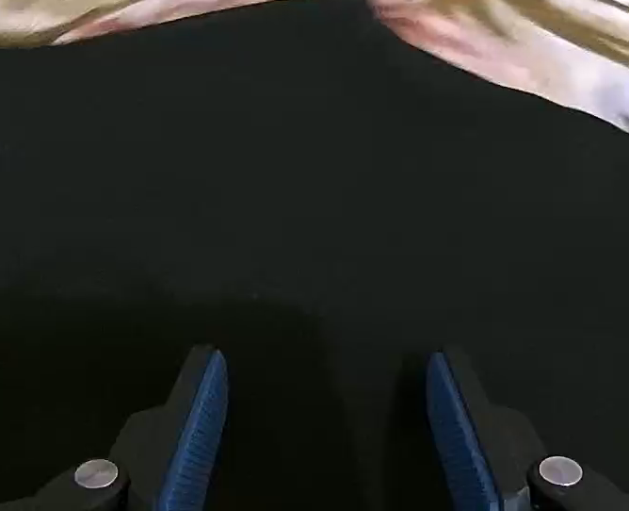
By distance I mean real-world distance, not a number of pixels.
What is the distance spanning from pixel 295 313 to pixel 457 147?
0.074m

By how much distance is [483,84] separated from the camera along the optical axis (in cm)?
18.9

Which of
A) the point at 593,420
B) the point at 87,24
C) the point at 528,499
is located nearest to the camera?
the point at 528,499

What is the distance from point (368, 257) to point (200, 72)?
0.099m

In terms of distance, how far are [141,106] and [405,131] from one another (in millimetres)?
91

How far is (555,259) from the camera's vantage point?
15.0 centimetres

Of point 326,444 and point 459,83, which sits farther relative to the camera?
point 459,83

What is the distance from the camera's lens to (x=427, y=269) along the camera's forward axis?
150mm

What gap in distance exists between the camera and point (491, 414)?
0.094 meters

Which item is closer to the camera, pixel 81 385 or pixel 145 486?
pixel 145 486

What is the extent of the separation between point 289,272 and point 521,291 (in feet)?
0.199

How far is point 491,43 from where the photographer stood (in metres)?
0.242

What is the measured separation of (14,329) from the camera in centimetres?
14.2

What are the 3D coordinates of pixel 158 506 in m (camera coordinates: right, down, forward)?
(-0.022, 0.036, 0.075)

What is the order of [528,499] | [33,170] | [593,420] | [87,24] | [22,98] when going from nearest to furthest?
[528,499] < [593,420] < [33,170] < [22,98] < [87,24]

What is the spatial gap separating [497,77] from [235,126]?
0.114 m

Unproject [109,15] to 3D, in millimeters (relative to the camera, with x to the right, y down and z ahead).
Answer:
(-112, -128, 281)

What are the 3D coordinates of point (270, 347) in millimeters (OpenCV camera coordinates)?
(-11, 22, 139)

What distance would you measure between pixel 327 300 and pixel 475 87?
9.6 centimetres

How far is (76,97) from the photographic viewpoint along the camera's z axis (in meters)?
0.197

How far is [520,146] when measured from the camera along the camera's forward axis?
0.174 meters

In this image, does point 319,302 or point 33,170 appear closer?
point 319,302

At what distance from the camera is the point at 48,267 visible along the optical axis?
153 mm
